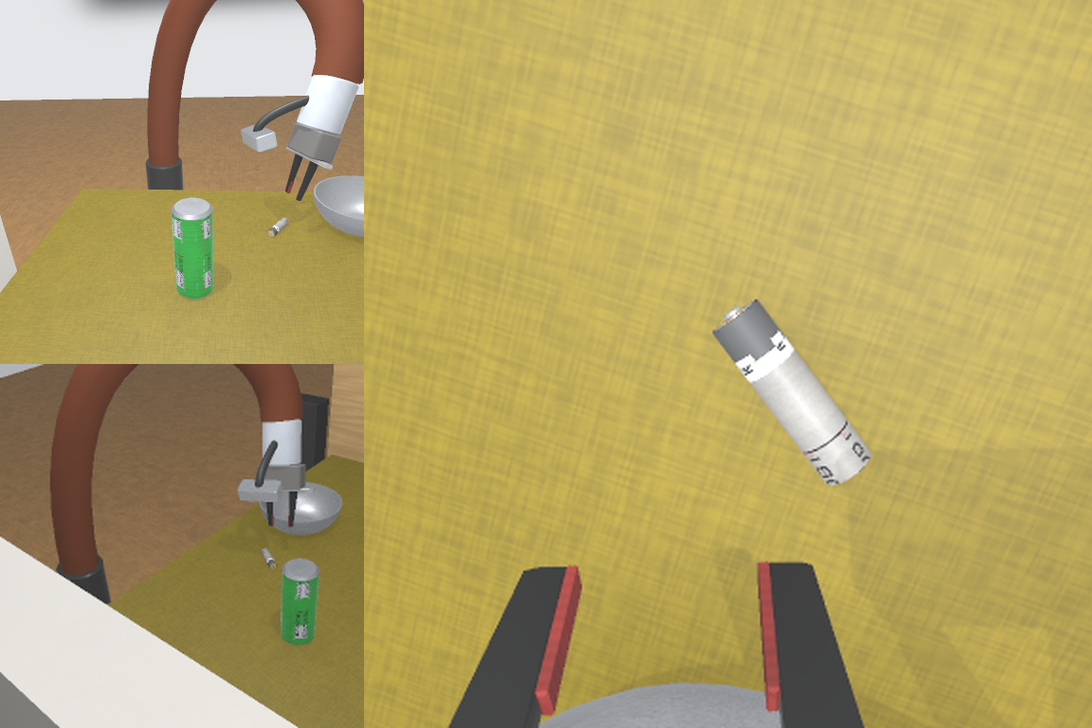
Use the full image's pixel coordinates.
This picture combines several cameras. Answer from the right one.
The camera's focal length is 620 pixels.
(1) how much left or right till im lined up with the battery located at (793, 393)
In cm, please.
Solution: About 2.6cm right, I think.
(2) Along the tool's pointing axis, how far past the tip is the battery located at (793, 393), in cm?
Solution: 6.0cm more.
